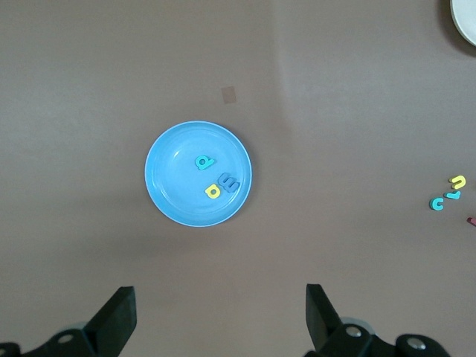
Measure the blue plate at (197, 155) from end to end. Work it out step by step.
Physical size ≈ 19.8 cm
Opposite edges: (145, 174), (251, 174)
Size in the image = 251 − 145 = 106 px
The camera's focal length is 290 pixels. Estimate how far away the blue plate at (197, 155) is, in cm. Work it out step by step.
Distance from the camera = focal length × physical size / size in the image = 290 × 19.8 / 106 = 54.2 cm
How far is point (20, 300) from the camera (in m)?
0.60
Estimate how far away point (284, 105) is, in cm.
54.1
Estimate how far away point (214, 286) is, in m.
0.59
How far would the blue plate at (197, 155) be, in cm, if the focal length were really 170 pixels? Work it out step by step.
Distance from the camera = focal length × physical size / size in the image = 170 × 19.8 / 106 = 31.8 cm
